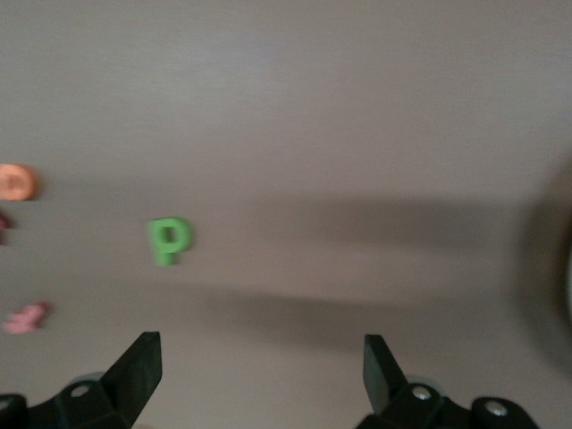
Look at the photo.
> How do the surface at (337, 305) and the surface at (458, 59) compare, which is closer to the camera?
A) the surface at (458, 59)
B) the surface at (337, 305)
A
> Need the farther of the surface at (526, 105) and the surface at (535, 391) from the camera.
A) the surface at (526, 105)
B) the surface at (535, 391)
B
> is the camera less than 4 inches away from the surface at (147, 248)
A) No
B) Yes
A
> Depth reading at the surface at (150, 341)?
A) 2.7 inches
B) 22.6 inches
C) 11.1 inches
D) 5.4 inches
D
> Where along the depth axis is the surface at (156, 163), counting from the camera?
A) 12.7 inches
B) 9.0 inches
B
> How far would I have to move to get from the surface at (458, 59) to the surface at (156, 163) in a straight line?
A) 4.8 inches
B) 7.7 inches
B
